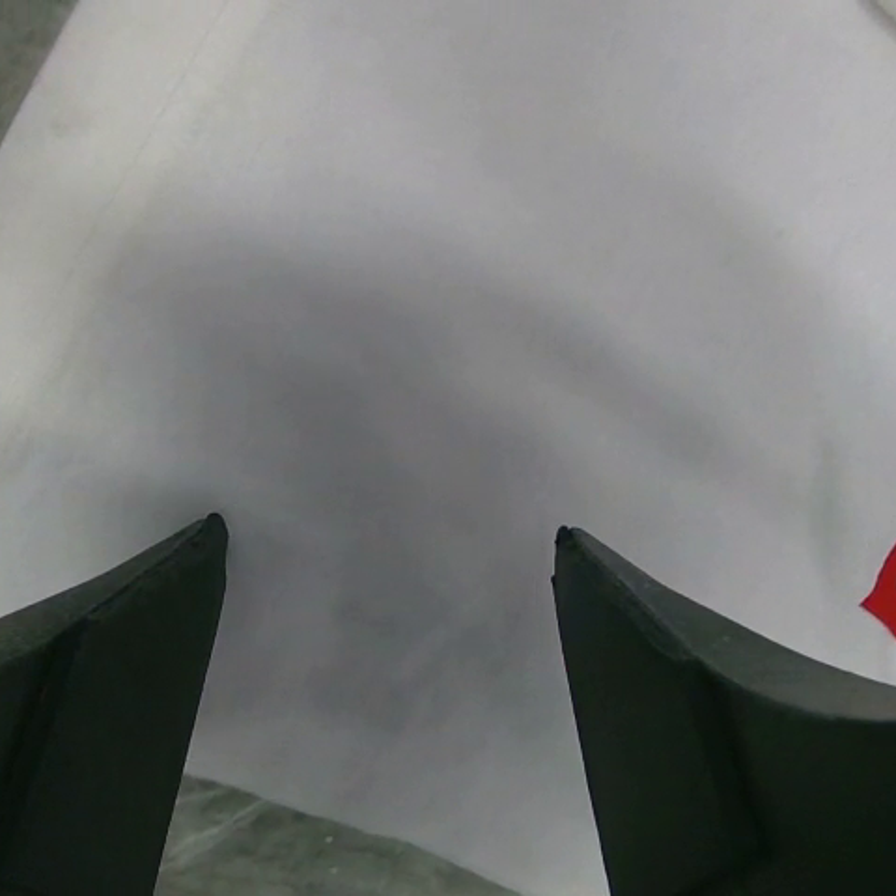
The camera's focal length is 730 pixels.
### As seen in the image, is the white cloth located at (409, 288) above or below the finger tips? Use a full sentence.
The white cloth located at (409, 288) appears above the finger tips in the image.

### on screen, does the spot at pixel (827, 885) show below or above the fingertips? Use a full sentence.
The spot at pixel (827, 885) appears below the fingertips in the image.

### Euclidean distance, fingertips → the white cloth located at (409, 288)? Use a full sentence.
The separation between the fingertips and the white cloth located at (409, 288) measures 5.1 cm.

